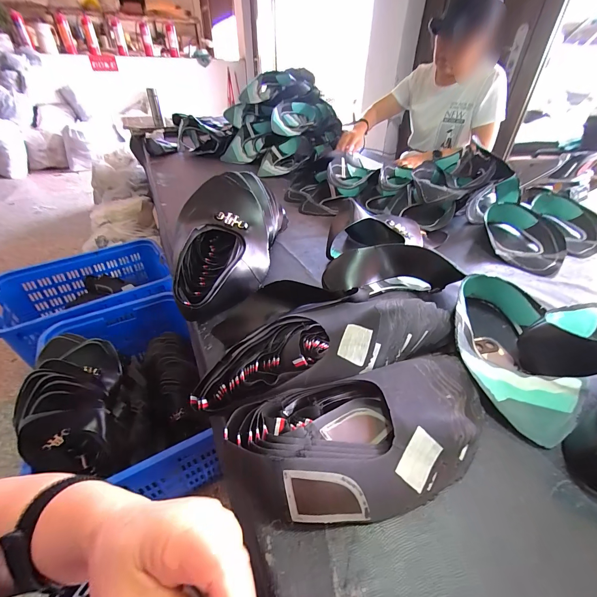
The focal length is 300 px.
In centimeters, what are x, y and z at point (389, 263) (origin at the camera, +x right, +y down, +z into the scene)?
(15.0, -5.7, 49.5)

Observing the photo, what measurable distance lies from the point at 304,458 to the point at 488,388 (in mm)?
251

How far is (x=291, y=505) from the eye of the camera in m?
0.256

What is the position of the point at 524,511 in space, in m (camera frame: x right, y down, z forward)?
(0.214, 0.202, 0.284)

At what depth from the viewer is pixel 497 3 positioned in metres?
1.006

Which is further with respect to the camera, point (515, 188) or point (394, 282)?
point (515, 188)

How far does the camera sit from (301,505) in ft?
0.847

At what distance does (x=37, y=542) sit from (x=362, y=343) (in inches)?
11.57

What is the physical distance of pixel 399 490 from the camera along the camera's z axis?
0.281 meters

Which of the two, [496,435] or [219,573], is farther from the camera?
[496,435]

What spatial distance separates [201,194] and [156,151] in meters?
1.083

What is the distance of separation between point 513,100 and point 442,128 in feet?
3.071

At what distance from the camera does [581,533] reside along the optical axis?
271 millimetres

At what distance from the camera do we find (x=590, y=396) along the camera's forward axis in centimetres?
37.1

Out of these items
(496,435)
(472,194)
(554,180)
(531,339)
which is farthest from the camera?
(554,180)

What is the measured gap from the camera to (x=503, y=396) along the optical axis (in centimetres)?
36.2

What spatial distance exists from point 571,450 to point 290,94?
1.447m

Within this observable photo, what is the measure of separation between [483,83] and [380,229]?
34.91 inches

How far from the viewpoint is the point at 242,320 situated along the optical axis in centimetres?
48.5

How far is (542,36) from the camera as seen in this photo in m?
1.583

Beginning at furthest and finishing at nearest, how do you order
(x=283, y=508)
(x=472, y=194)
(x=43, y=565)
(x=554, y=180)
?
(x=554, y=180) → (x=472, y=194) → (x=283, y=508) → (x=43, y=565)

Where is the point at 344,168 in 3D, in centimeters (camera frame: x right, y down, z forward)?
(15.0, -42.3, 97.7)

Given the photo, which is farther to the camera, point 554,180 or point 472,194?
point 554,180
